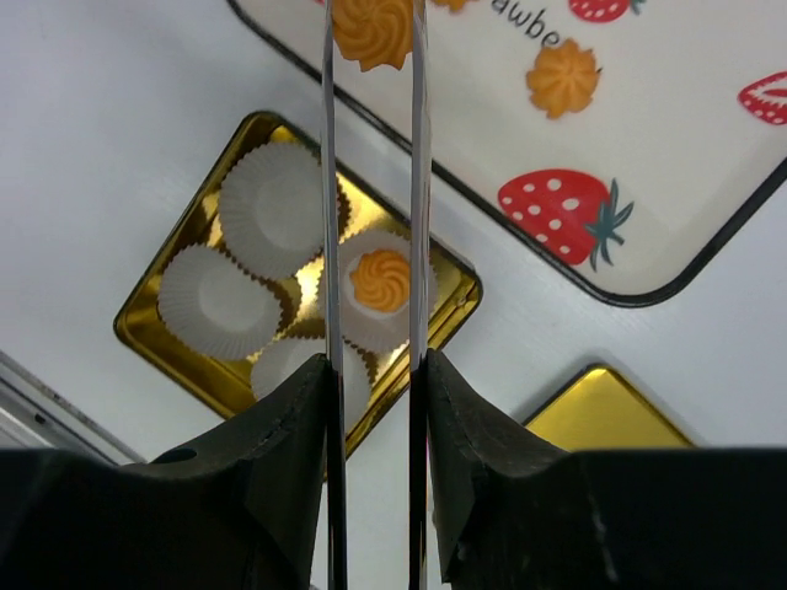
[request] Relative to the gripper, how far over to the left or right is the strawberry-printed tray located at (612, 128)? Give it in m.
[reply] That's 0.140 metres right.
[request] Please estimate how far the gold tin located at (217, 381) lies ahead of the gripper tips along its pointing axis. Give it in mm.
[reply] Around 86 millimetres to go.
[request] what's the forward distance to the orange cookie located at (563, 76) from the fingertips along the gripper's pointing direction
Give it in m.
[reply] Roughly 0.210 metres ahead of the tips.
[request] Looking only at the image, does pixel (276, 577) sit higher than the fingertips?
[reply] No.
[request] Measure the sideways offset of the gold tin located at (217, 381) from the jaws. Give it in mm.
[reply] That's 114 millimetres left.
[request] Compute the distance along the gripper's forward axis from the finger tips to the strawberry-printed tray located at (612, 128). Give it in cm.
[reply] 19.0 centimetres along the approach axis.
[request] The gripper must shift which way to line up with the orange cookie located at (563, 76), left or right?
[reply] Right, I think.
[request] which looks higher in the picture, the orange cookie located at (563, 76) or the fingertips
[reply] The orange cookie located at (563, 76) is higher in the picture.
